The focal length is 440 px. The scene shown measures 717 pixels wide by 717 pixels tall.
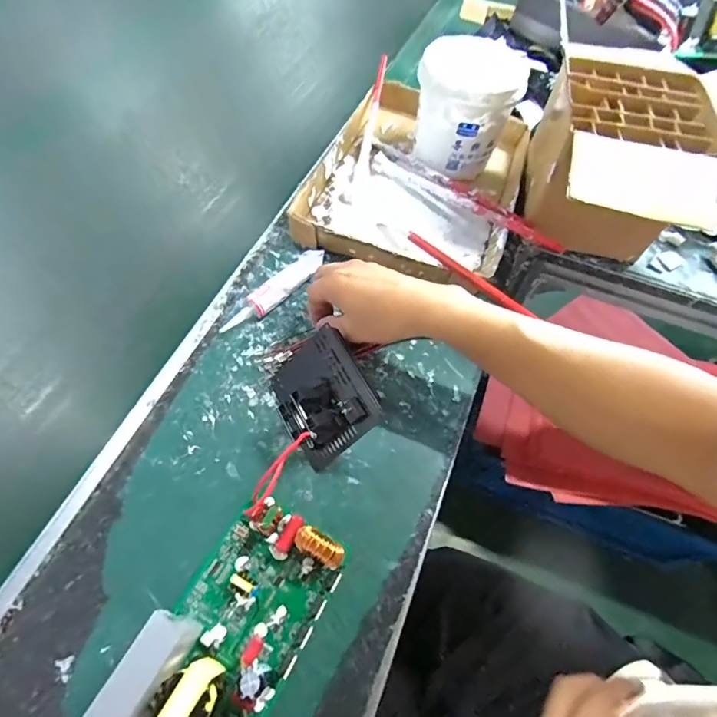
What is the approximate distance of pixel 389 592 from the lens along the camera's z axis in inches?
13.60

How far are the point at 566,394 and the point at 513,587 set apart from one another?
30.4 centimetres

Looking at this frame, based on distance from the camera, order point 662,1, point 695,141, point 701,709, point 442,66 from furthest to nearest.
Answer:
point 662,1, point 442,66, point 695,141, point 701,709

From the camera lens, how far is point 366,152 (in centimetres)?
59.2

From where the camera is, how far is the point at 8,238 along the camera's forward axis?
1.494 metres

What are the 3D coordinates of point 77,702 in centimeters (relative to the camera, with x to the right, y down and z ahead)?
(-19.2, 23.4, 30.3)

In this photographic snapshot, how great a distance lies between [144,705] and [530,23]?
3.122ft

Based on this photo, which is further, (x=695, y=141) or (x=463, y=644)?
(x=463, y=644)

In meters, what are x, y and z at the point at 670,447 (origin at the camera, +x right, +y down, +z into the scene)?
(0.218, 0.062, 0.311)

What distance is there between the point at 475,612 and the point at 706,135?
1.830 ft

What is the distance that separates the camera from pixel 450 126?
0.539m

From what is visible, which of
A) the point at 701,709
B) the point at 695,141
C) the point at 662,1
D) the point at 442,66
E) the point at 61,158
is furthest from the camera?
the point at 61,158

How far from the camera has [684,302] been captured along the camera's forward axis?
0.524 metres

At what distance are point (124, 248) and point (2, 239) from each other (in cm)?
36.7

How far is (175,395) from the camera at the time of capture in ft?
1.370

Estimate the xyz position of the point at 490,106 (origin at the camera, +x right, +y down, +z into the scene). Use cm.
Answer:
(15.1, -28.7, 50.7)

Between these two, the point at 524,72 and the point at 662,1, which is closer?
the point at 524,72

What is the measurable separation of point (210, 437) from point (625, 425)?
0.336m

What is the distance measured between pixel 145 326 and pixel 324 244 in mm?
1408

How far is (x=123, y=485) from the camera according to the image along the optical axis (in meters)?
0.375

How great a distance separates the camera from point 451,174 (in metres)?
0.585

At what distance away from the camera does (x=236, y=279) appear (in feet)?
1.616

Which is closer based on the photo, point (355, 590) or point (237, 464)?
point (355, 590)
